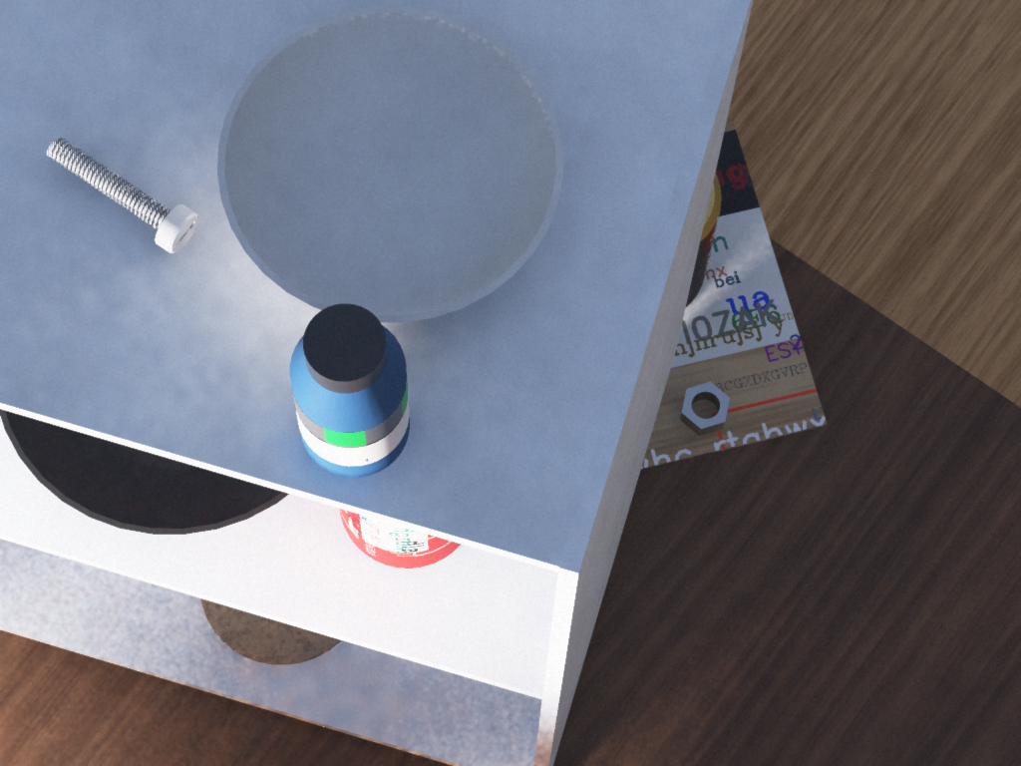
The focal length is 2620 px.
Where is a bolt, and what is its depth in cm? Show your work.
Position in the image: (128, 195)
Opposite edges: (51, 145), (189, 237)
Size in the image = √((189 − 51)² + (237 − 145)²) = 166 px
Physical size ≈ 6.9 cm
Distance from the camera = focal length × physical size / size in the image = 2620 × 6.9 / 166 = 108.9 cm
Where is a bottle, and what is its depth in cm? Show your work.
Position in the image: (350, 391)
Opposite edges: (294, 398), (406, 382)
Size in the image = √((406 − 294)² + (398 − 382)²) = 113 px
Physical size ≈ 4.2 cm
Distance from the camera = focal length × physical size / size in the image = 2620 × 4.2 / 113 = 97.4 cm
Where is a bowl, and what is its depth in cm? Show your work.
Position in the image: (390, 163)
Opposite edges: (222, 129), (559, 196)
Size in the image = √((559 − 222)² + (196 − 129)²) = 344 px
Physical size ≈ 13.6 cm
Distance from the camera = focal length × physical size / size in the image = 2620 × 13.6 / 344 = 103.6 cm
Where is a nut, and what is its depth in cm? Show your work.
Position in the image: (709, 395)
Opposite edges: (699, 435), (710, 382)
Size in the image = √((710 − 699)² + (435 − 382)²) = 54 px
Physical size ≈ 3.2 cm
Distance from the camera = focal length × physical size / size in the image = 2620 × 3.2 / 54 = 155.3 cm
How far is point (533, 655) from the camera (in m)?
1.24
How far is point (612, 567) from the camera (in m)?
1.50
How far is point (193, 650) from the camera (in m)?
1.47
